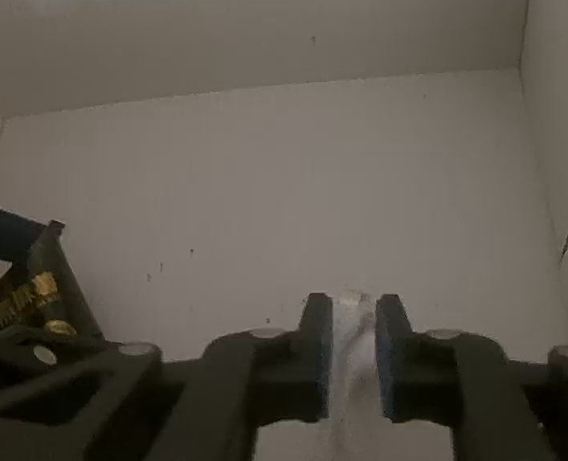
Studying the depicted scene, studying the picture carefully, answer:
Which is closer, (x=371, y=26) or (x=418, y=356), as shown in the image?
(x=418, y=356)

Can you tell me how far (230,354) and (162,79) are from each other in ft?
0.690

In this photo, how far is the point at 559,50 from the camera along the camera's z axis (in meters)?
0.177

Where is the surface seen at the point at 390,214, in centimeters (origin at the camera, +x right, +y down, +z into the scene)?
(4.1, -0.6, 23.0)

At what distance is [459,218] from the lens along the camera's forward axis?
0.223 meters

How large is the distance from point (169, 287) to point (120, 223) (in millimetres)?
42

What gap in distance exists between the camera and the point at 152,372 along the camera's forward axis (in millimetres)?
88

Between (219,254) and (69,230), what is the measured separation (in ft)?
0.244

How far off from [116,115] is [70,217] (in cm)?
5.9

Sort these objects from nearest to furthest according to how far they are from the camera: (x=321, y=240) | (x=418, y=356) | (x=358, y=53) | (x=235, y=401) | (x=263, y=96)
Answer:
(x=235, y=401) < (x=418, y=356) < (x=321, y=240) < (x=358, y=53) < (x=263, y=96)

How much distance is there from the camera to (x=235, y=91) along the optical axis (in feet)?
0.918

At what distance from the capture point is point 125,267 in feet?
0.792

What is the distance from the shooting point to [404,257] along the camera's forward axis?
22.0 cm

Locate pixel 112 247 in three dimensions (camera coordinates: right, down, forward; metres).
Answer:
(-0.073, 0.008, 0.247)

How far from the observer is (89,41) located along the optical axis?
0.843 ft

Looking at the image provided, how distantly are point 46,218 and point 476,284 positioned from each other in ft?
0.620

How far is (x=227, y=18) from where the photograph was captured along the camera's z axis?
24.3cm

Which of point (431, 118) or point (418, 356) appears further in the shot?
point (431, 118)

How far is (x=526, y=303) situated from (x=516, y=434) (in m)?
0.148

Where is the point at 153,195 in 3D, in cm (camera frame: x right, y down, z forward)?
(-5.7, -1.4, 25.8)

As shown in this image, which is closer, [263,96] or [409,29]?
[409,29]

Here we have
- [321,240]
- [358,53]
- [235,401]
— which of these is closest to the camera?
[235,401]

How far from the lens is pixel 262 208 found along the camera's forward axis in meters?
0.244
